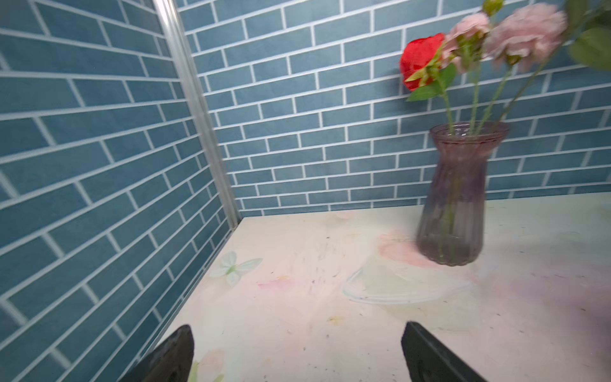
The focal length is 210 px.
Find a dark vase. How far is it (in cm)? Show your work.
Pixel: (450, 227)
Opposite edges: (452, 266), (468, 134)
Span in pixels = sqrt((468 - 452)^2 + (266 - 134)^2) = 133 px
Physical span: about 21.0 cm
Depth = focal length * physical span / span in pixels = 210 * 21.0 / 133 = 33.2 cm
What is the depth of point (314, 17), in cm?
46.7
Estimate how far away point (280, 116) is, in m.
0.570
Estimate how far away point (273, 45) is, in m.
0.502
